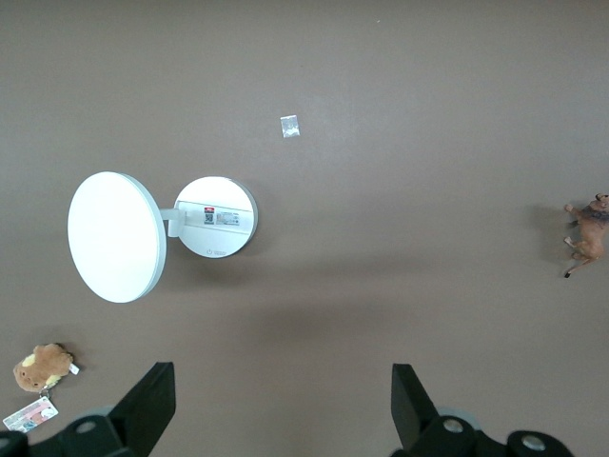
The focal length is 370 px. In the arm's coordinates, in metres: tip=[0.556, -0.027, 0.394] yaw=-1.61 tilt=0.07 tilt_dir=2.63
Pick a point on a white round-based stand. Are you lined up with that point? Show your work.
White round-based stand: at (117, 240)
Spot straight below the gripper: (308, 234)
Error right in the image ≈ -0.160 m
Error up in the image ≈ 0.035 m
Image right, in the arm's axes = (cos(yaw), sin(yaw)) = (cos(-1.61), sin(-1.61)) = (-0.039, -0.999)
Image up, in the arm's axes = (-sin(yaw), cos(yaw)) = (0.999, -0.039)
Move = error right × image right + error up × image up = -0.160 × (-0.039, -0.999) + 0.035 × (0.999, -0.039) = (0.041, 0.158) m
Goal = tip + move = (0.556, -0.027) + (0.041, 0.158) = (0.597, 0.131) m
Distance to move = √(0.041² + 0.158²) = 0.163 m
Lined up (within 0.02 m)? 0.163 ≥ 0.02, so no
